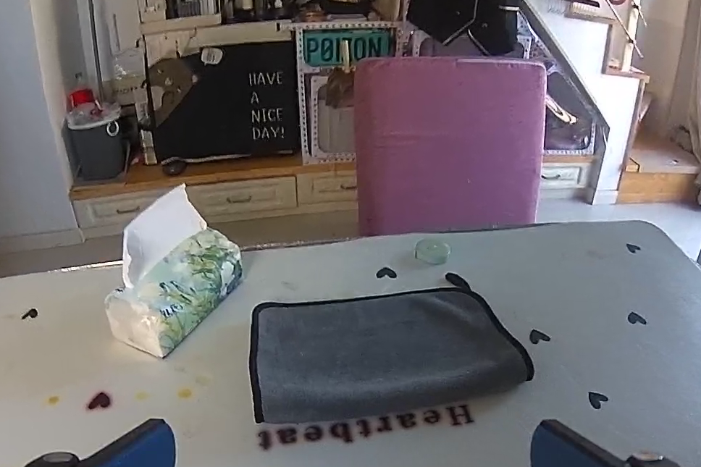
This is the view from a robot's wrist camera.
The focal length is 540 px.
To get the tissue pack centred in the shot as soon as possible, should the camera turn right or left?
=> Left
Which side should I shove the tissue pack from, left or right, so it slides out of the frame across the more distant side edge?
=> Left
